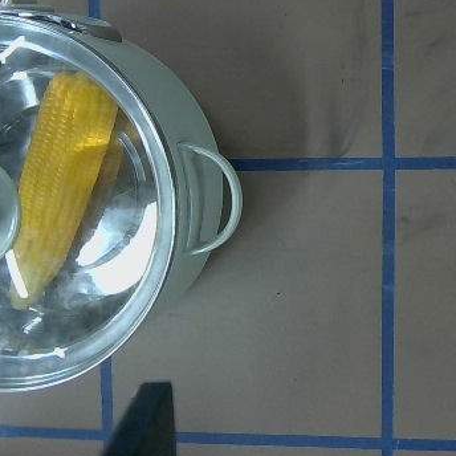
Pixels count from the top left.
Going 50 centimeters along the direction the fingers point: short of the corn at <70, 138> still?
No

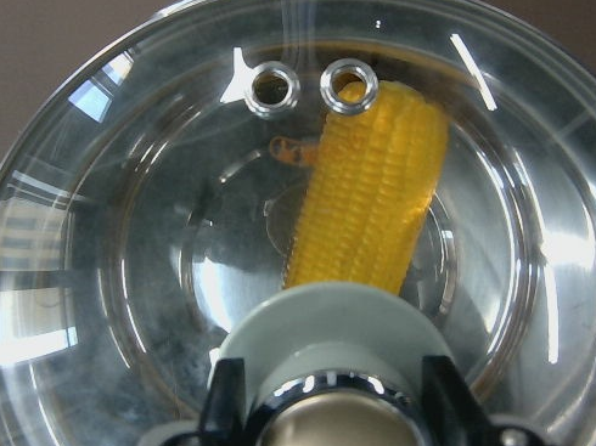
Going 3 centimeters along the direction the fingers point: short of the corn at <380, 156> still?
Yes

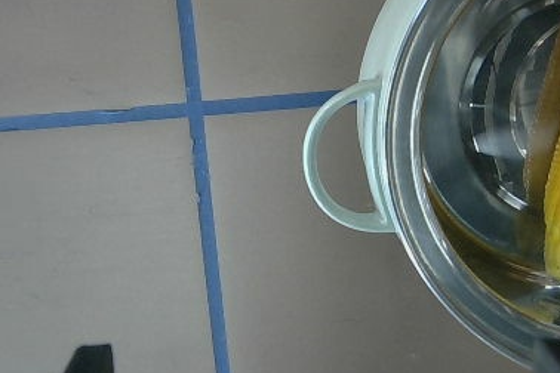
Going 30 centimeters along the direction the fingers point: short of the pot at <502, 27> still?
No

